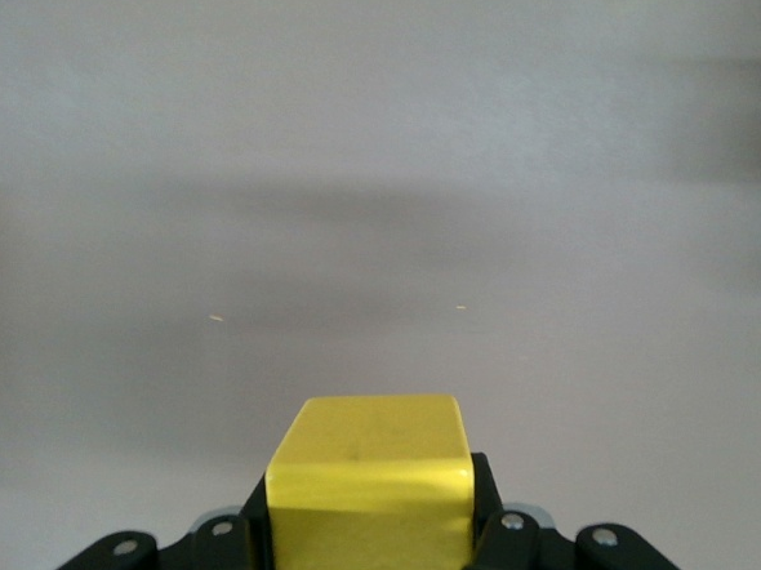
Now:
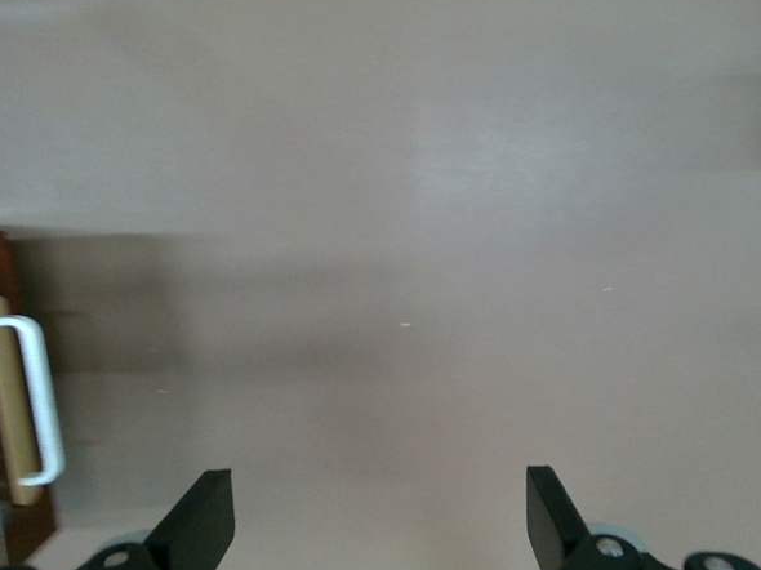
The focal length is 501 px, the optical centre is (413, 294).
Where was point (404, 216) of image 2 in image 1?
[218, 189]
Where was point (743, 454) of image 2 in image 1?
[605, 515]
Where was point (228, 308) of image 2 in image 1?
[13, 274]
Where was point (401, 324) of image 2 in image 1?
[213, 318]
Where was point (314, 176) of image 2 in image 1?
[110, 126]
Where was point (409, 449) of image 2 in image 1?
[220, 458]
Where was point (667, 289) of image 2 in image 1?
[534, 318]
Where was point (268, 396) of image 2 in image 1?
[62, 379]
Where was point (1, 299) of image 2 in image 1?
out of view
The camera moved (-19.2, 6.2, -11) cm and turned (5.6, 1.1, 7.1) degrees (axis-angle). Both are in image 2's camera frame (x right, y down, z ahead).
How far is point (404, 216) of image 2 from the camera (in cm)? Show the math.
Same point in image 1: (218, 189)
Lens distortion: small
Without the rotation = (218, 189) rotated by (-5.6, -1.1, -7.1) degrees = (201, 264)
Disparity in x = 201 - 404 = -203 px
Pixels from centre = 201 - 413 = -212 px
Depth = (focal length * move right - pixels from centre * move ahead) / disparity = (501 * (-19.2) - (-212) * (-11)) / (-203) = (-9619.2 - 2332) / (-203) = -11951.2 / (-203) = 58.9 cm
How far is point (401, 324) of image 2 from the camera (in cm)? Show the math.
Same point in image 1: (213, 318)
Lens distortion: small
Without the rotation = (213, 318) rotated by (-5.6, -1.1, -7.1) degrees = (207, 393)
Disparity in x = 207 - 401 = -194 px
Pixels from centre = 207 - 413 = -206 px
Depth = (focal length * move right - pixels from centre * move ahead) / disparity = (501 * (-19.2) - (-206) * (-11)) / (-194) = (-9619.2 - 2266) / (-194) = -11885.2 / (-194) = 61.3 cm
